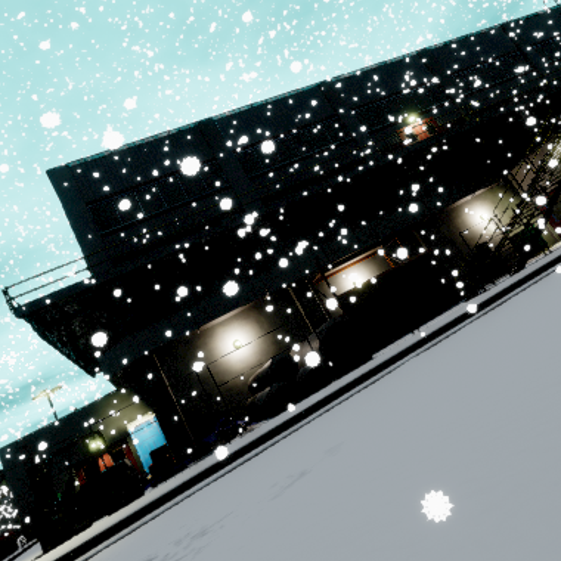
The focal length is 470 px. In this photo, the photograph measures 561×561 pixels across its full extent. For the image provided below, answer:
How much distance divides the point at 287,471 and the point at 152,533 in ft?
9.08

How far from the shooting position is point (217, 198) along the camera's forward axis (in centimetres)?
2202

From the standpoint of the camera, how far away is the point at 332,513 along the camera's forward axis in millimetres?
3564

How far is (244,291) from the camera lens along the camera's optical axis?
71.0ft

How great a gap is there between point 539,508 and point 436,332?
10.0 meters

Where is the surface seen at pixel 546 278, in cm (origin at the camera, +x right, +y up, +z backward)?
(667, 11, -1190)

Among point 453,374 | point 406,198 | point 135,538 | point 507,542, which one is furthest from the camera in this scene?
point 406,198

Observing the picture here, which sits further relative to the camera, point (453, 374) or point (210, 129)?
point (210, 129)

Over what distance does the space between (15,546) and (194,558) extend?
2390cm

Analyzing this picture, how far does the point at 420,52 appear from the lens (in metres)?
30.3

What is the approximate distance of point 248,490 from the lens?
6.44 meters

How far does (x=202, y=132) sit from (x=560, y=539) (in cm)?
2552

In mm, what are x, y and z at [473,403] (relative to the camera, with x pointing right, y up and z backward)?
(1709, -1074, -4314)

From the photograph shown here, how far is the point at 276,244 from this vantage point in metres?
23.9

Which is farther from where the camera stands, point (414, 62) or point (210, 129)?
point (414, 62)

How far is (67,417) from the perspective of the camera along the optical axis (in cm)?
2716

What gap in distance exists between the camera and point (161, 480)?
14669 mm

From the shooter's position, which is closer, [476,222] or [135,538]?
[135,538]

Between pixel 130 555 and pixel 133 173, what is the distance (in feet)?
66.4

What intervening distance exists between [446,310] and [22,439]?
23272 mm

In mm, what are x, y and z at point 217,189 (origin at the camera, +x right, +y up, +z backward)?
(-3319, 4853, -24435)

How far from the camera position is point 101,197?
2304 cm

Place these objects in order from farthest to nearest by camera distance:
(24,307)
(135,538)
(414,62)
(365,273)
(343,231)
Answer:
(414,62)
(365,273)
(24,307)
(343,231)
(135,538)
